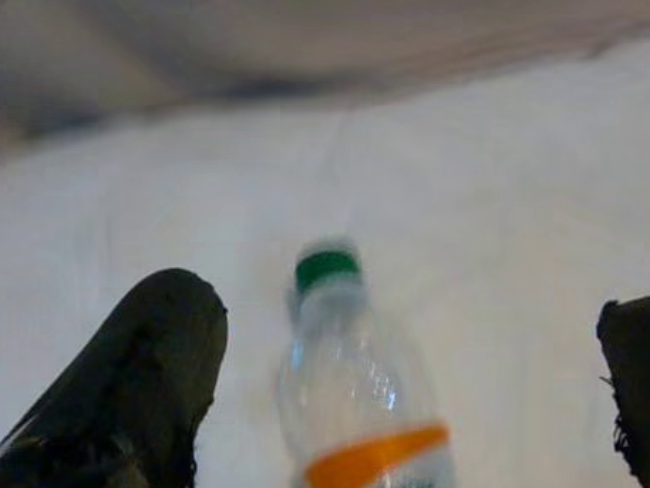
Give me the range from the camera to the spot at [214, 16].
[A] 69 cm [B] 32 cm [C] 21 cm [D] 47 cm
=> B
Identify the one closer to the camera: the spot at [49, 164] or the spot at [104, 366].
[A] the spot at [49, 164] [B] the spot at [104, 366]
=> B
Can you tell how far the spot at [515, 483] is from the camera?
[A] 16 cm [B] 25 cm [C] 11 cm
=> B
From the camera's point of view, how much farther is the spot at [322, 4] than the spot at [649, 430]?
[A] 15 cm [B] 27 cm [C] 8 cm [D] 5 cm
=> B
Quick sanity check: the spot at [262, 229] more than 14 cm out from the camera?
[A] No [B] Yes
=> B
